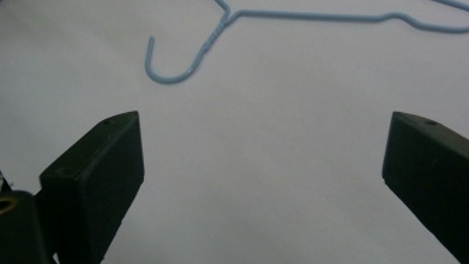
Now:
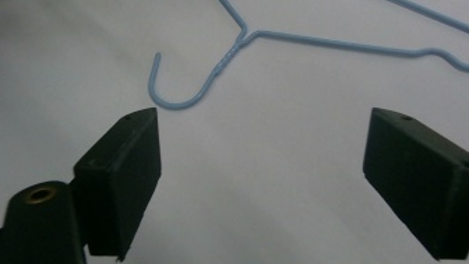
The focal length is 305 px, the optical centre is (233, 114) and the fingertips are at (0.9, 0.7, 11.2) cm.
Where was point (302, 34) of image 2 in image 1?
[279, 10]
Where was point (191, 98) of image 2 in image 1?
[184, 72]
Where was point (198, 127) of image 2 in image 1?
[192, 96]
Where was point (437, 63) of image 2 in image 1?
[399, 25]
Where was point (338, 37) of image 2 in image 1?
[311, 10]
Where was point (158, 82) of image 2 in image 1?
[153, 61]
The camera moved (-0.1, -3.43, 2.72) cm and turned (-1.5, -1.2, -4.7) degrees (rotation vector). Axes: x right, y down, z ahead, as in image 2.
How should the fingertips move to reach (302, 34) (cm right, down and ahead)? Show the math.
In image 1: (279, 10)
Lens distortion: small
Without the rotation = (279, 10) rotated by (1.5, 1.2, 4.7) degrees = (295, 5)
Shift in y = 5 − 34 = -29 px
Pixels from centre = 5 − 114 = -109 px
Depth = (focal length × move down − pixels from centre × move ahead) / shift = (305 × (-3.43) − (-109) × 2.72) / (-29) = (-1046.15 − (-296.48)) / (-29) = -749.67 / (-29) = 25.9 cm
Right of the camera = (x − centre x) × depth / focal length = (302 − 233) × 25.9 / 305 = 5.9 cm
Down from the camera = (y − centre y) × depth / focal length = (34 − 114) × 25.9 / 305 = -6.8 cm
From the fingertips = (right, down, depth) − fingertips = (5.9, -6.8, 25.9) − (0.9, 0.7, 11.2) = (5.0, -7.5, 14.7) cm
Is that point where the fingertips would close? no
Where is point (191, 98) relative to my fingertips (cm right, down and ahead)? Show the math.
In image 1: (184, 72)
Lens distortion: small
Without the rotation = (184, 72) rotated by (1.5, 1.2, 4.7) degrees = (194, 60)
Shift in y = 60 − 98 = -38 px
Pixels from centre = 60 − 114 = -54 px
Depth = (focal length × move down − pixels from centre × move ahead) / shift = (305 × (-3.43) − (-54) × 2.72) / (-38) = (-1046.15 − (-146.88)) / (-38) = -899.27 / (-38) = 23.7 cm
Right of the camera = (x − centre x) × depth / focal length = (191 − 233) × 23.7 / 305 = -3.3 cm
Down from the camera = (y − centre y) × depth / focal length = (98 − 114) × 23.7 / 305 = -1.2 cm
From the fingertips = (right, down, depth) − fingertips = (-3.3, -1.2, 23.7) − (0.9, 0.7, 11.2) = (-4.2, -1.9, 12.5) cm
Is that point where the fingertips would close? no
